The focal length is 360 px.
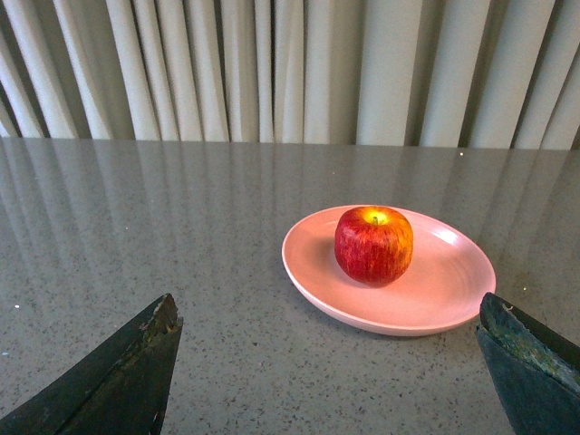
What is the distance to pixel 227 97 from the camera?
0.688m

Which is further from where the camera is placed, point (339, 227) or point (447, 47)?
point (447, 47)

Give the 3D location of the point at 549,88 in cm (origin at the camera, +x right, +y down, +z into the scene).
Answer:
(47.2, -24.4, 65.1)

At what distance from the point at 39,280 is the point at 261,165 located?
37.7cm

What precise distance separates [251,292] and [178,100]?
0.495m

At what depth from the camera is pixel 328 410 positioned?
0.767ft

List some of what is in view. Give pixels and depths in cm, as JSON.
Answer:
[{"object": "plate", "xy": [445, 289], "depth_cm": 33.1}, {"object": "apple", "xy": [374, 245], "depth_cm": 30.0}]

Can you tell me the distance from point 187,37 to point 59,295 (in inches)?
19.74

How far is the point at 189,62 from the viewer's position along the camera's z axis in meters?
0.657

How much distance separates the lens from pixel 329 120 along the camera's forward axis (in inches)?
27.79

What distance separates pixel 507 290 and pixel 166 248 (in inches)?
13.86

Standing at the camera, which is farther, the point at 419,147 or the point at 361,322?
the point at 419,147

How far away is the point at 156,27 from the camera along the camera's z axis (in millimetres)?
625

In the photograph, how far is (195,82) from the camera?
67.8cm

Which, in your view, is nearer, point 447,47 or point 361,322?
point 361,322

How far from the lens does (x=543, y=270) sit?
0.375 meters

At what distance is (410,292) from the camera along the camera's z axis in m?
0.332

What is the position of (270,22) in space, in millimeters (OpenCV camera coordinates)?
(-32, -340, 610)
